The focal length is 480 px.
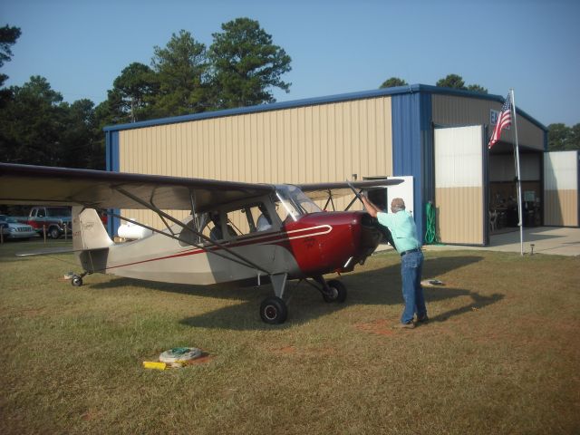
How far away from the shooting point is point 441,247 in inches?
669

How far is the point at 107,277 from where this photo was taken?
12.1 metres

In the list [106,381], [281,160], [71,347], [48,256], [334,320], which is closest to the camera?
[106,381]

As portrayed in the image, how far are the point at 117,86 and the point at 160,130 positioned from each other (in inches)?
1622

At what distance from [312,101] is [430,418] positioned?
54.5 ft

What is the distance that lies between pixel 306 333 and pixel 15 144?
149 feet

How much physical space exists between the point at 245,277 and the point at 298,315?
112 cm

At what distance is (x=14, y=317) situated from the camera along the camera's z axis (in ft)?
26.2

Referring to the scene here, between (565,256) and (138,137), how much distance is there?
65.9 feet

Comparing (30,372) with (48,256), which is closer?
(30,372)

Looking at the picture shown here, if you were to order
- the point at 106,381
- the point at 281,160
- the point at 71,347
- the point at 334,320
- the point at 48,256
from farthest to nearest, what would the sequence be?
the point at 281,160
the point at 48,256
the point at 334,320
the point at 71,347
the point at 106,381

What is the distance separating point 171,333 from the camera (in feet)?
22.4

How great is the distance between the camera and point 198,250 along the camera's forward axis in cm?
874

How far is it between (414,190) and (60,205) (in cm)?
1289

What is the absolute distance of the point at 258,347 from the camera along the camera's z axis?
6.11 m

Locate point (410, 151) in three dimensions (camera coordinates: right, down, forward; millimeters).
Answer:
(4402, -2409, 17719)

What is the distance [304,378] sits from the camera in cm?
497

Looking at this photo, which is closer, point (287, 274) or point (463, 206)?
point (287, 274)

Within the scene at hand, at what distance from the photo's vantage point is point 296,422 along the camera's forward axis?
4.02 meters

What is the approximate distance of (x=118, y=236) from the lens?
2253 centimetres

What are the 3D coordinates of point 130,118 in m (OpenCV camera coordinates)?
(-19.03, -11.81, 57.50)

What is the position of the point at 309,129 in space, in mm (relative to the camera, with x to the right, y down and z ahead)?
(789, -3579, 19578)

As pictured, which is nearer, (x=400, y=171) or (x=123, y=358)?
(x=123, y=358)
